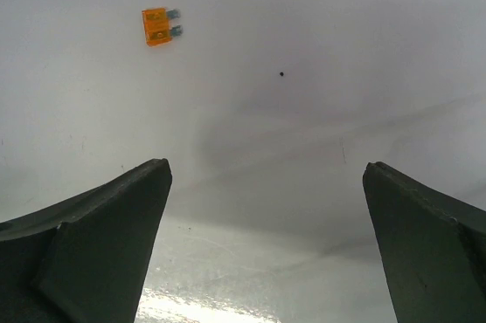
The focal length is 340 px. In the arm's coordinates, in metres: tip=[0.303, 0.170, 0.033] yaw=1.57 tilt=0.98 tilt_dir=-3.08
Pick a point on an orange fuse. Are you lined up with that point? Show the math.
Orange fuse: at (157, 19)
Where the gripper would land, going straight down: (267, 167)
Offset right in the picture ≈ -0.058 m
Offset up in the picture ≈ 0.078 m
Picture right, in the arm's axes = (cos(yaw), sin(yaw)) = (cos(1.57), sin(1.57)) = (0.001, 1.000)
Picture up, in the arm's axes = (-sin(yaw), cos(yaw)) = (-1.000, 0.001)
Move = offset right × picture right + offset up × picture up = -0.058 × (0.001, 1.000) + 0.078 × (-1.000, 0.001) = (-0.078, -0.058) m
New position = tip + move = (0.303, 0.170) + (-0.078, -0.058) = (0.225, 0.112) m
Distance to move = √((-0.078)² + (-0.058)²) = 0.097 m
Lined up (within 0.02 m)? 0.097 ≥ 0.02, so no
